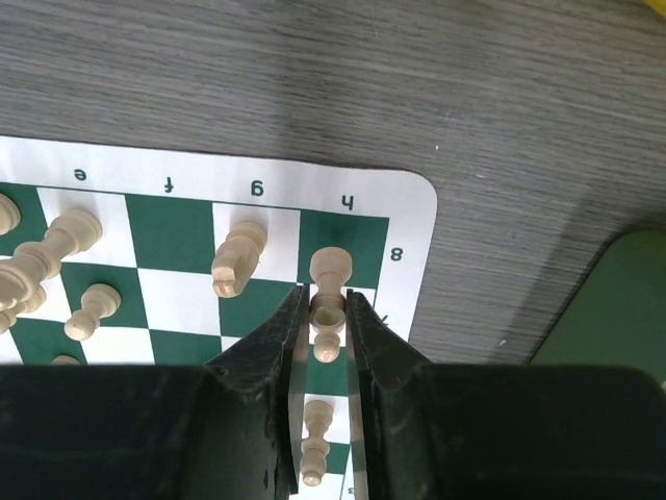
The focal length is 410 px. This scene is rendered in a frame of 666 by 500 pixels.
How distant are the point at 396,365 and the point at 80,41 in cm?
15.2

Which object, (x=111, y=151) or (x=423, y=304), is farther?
(x=423, y=304)

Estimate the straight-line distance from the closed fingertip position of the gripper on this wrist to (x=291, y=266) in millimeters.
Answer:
39

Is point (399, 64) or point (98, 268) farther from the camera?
point (98, 268)

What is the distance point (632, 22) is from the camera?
0.439 feet

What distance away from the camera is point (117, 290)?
0.633 ft

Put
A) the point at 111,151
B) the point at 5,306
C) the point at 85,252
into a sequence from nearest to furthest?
the point at 5,306 → the point at 111,151 → the point at 85,252

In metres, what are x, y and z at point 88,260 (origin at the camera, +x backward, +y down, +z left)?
(-0.185, 0.005, 0.113)

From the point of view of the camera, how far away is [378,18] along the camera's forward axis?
13.5 cm

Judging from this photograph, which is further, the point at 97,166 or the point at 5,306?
the point at 97,166

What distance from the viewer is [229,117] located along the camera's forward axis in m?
0.153

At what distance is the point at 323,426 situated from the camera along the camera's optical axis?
0.722 feet

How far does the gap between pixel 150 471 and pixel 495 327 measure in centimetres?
19.4

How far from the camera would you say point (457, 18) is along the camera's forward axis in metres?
0.135

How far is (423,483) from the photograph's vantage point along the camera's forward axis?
42 mm

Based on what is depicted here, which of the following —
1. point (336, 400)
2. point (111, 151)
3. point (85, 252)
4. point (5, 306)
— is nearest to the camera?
point (5, 306)

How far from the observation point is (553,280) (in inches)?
7.28

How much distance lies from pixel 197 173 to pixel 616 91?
0.522 feet

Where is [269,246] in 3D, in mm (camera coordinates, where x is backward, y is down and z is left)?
(-179, -1, 29)

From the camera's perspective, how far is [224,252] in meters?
0.150

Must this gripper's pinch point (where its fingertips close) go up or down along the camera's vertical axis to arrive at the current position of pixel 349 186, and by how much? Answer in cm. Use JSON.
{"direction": "up", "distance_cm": 4.3}

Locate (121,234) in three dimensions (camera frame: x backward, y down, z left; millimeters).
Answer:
(-178, -6, 94)

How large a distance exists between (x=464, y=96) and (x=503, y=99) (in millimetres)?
14

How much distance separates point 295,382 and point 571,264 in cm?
14.5

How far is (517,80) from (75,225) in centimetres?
18.0

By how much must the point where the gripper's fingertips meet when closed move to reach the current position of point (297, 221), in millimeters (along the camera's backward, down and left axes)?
(-23, -30, 13)

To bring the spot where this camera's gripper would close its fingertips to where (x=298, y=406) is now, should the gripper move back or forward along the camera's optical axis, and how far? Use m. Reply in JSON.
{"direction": "back", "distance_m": 0.046}
